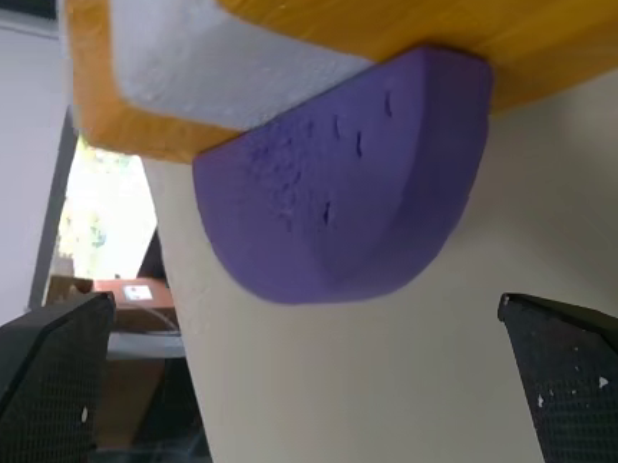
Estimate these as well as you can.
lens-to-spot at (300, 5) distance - 8.9 cm.
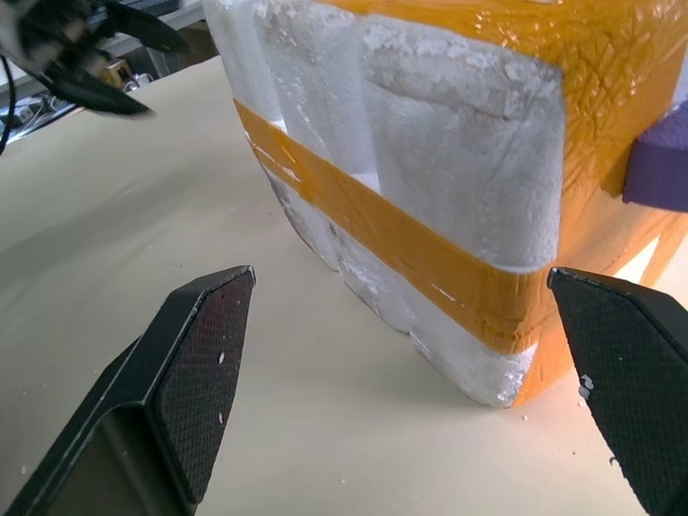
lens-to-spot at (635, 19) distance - 8.6 cm.
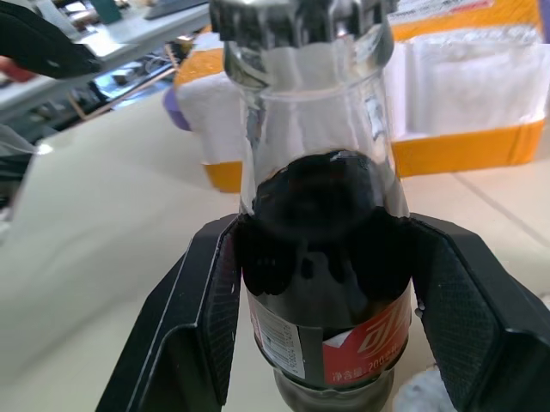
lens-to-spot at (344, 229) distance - 7.5 cm.
